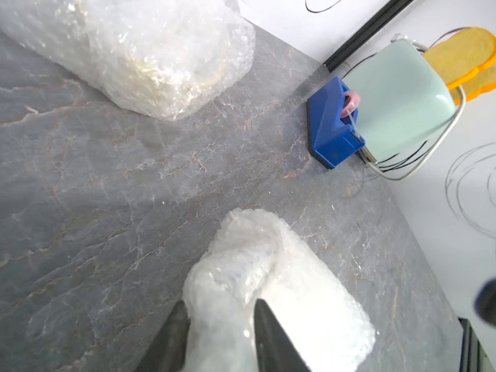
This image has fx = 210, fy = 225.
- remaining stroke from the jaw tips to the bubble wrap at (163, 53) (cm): 8.5
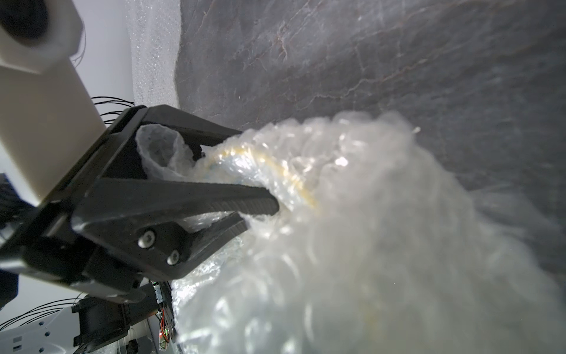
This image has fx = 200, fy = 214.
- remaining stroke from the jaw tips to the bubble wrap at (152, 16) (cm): 32.0
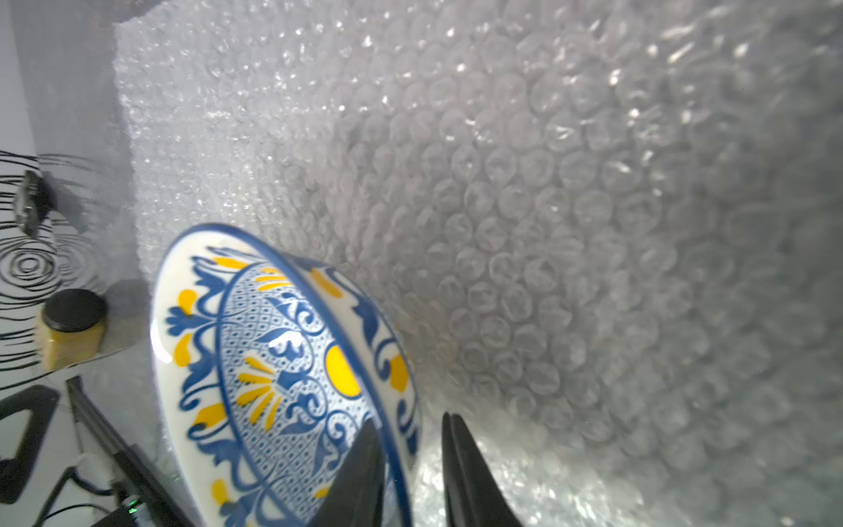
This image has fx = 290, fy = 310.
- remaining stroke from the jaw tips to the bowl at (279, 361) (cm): 3.8
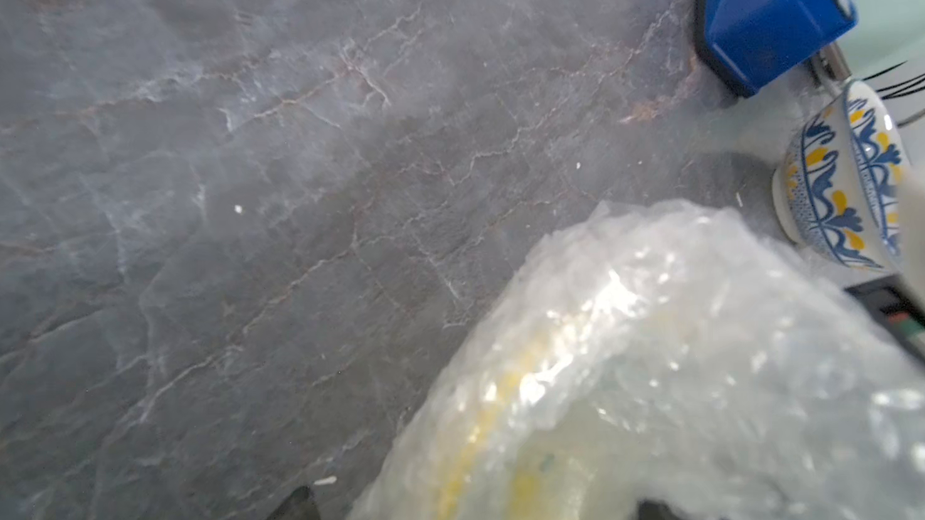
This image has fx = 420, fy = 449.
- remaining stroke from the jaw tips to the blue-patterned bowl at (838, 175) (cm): 17.1
